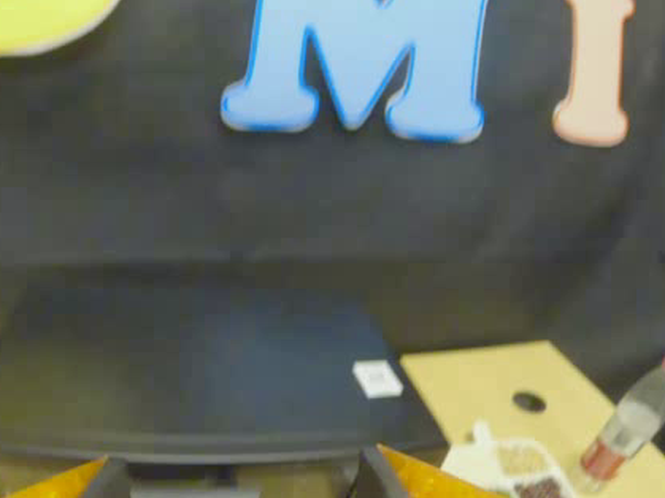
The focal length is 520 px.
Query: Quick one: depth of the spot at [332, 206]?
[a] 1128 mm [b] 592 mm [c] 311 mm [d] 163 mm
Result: b
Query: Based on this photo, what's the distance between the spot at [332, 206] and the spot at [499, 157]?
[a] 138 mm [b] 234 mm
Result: b
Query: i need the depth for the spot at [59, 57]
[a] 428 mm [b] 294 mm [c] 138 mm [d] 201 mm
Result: a
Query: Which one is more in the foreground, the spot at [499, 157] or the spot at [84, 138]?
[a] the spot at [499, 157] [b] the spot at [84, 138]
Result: b
